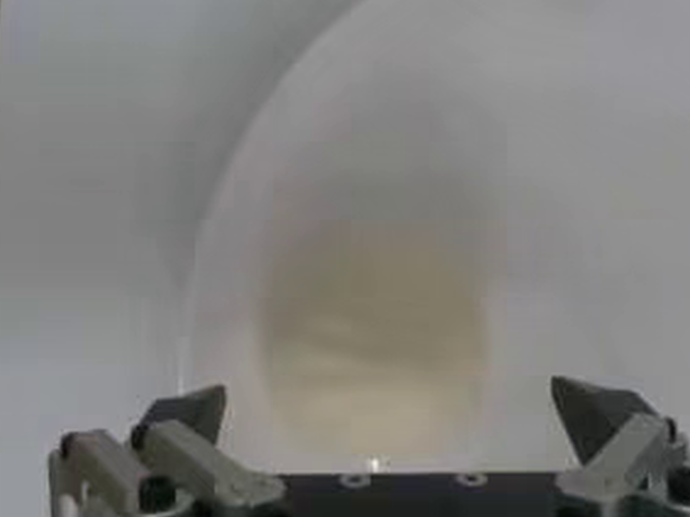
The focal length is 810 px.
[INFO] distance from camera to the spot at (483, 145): 300 mm
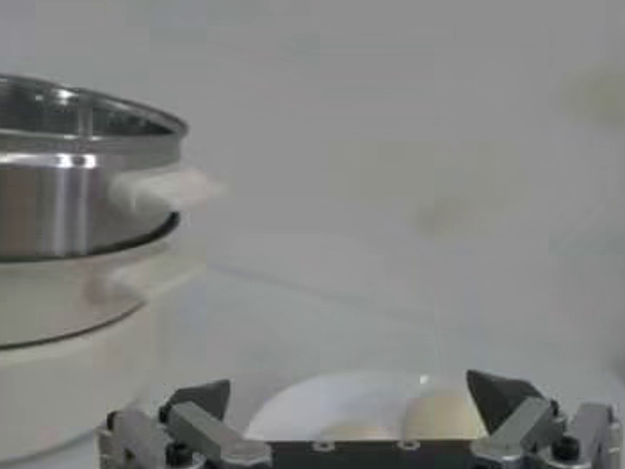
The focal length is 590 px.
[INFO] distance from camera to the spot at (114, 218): 359 mm
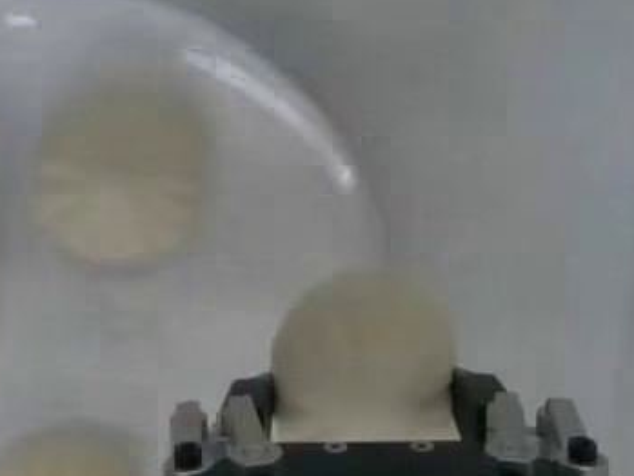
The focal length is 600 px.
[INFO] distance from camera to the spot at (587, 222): 403 mm
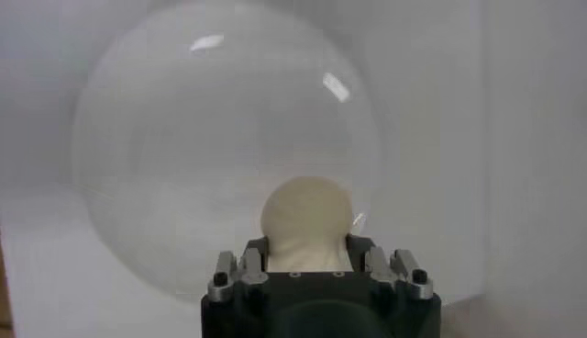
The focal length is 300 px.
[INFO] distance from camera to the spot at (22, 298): 280 mm
